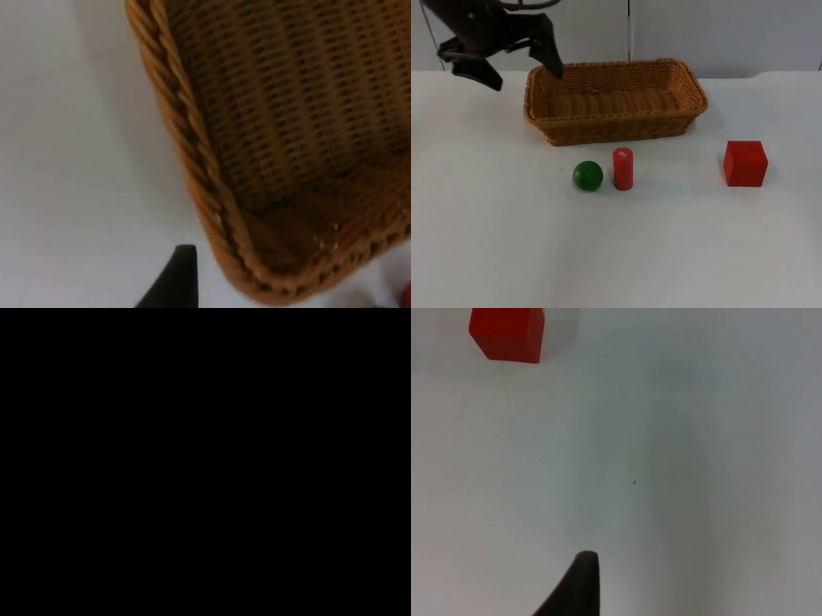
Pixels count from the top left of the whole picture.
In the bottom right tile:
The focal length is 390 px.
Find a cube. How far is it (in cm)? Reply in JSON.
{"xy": [507, 332], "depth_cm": 32.0}
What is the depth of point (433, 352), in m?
0.375
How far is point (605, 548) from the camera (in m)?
0.335
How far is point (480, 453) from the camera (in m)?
0.354
